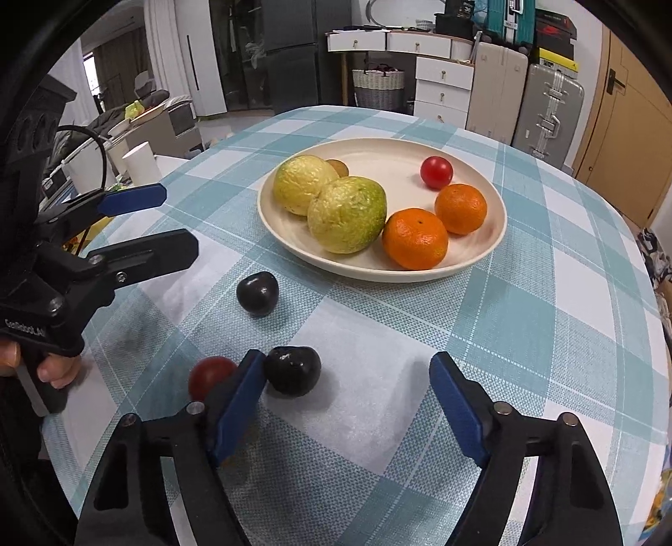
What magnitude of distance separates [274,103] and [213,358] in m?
2.787

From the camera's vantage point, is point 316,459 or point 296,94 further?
point 296,94

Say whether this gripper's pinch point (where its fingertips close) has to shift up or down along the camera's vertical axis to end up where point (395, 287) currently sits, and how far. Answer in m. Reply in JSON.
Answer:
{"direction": "up", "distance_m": 0.039}

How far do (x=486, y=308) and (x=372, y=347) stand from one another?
0.264 ft

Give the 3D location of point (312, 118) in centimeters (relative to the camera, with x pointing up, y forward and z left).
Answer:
(33.2, 41.4, 6.9)

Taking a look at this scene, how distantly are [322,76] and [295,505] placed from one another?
2.464 metres

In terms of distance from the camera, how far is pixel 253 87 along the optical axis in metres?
2.028

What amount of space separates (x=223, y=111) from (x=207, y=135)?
61.7cm

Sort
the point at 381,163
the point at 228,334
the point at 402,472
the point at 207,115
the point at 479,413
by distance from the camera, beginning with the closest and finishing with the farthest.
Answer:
the point at 479,413, the point at 402,472, the point at 228,334, the point at 381,163, the point at 207,115

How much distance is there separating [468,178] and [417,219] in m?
0.121

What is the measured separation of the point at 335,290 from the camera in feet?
0.529

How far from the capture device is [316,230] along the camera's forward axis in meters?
0.151

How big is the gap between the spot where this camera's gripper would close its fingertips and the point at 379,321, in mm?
31

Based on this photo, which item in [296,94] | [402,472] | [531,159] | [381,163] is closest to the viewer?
[402,472]

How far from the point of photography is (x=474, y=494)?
4.1 cm

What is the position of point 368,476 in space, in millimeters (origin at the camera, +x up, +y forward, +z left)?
(-86, 97, -10)

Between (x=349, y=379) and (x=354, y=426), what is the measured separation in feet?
0.084

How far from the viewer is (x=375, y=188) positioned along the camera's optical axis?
0.488 feet

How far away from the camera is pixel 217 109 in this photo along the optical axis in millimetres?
2382

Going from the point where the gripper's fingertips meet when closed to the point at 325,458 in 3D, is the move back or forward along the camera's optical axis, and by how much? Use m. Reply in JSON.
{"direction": "back", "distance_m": 0.026}

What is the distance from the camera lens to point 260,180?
10.06 inches

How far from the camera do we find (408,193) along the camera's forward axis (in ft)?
0.728

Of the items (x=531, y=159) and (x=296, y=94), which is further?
(x=296, y=94)

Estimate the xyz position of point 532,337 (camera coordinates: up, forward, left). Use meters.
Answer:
(-0.031, 0.136, -0.122)

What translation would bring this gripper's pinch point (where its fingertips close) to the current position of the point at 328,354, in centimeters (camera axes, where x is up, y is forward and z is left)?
(0.2, 0.7, 1.2)

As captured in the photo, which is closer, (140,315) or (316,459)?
(316,459)

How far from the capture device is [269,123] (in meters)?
0.413
